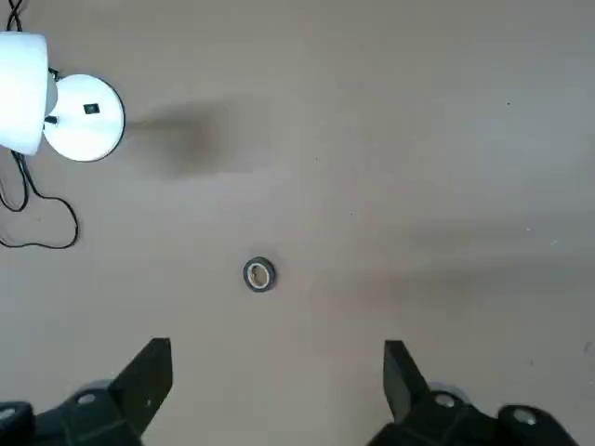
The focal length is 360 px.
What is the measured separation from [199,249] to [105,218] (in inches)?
6.72

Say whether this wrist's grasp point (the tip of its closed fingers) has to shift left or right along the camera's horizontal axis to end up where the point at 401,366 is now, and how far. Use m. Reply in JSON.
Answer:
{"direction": "right", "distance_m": 0.041}

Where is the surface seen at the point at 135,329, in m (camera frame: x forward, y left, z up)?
(0.619, 0.283, -0.175)

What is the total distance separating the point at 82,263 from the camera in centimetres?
61.8

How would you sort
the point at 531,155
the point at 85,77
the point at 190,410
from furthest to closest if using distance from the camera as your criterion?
the point at 190,410 > the point at 85,77 > the point at 531,155

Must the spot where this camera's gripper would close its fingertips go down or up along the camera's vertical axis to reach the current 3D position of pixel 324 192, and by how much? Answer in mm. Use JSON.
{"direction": "up", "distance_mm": 106}

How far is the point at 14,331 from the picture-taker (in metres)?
0.64

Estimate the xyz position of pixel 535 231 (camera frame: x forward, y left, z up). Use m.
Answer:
(0.548, -0.361, -0.006)

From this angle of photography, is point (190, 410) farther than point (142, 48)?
Yes

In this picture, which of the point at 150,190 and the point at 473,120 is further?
the point at 150,190

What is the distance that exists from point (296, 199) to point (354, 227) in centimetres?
10.3

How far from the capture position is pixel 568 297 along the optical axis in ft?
1.81

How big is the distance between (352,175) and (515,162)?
0.804 feet

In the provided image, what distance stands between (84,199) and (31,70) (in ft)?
1.11

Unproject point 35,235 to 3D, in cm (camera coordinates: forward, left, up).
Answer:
(62.0, 45.7, -1.3)

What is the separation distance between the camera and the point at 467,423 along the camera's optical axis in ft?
0.29

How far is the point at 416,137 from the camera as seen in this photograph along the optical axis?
551 mm

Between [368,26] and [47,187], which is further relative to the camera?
[47,187]

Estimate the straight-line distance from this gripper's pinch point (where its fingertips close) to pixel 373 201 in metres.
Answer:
0.44

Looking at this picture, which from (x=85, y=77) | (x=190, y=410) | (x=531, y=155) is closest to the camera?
(x=531, y=155)

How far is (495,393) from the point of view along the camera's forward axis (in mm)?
575

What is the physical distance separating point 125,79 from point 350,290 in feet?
1.65

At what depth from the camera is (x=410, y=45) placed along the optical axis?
0.54 m

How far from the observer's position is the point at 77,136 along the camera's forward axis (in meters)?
0.58

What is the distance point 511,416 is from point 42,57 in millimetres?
411

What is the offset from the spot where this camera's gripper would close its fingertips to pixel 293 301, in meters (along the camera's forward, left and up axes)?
(0.434, 0.001, -0.069)

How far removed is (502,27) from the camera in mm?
525
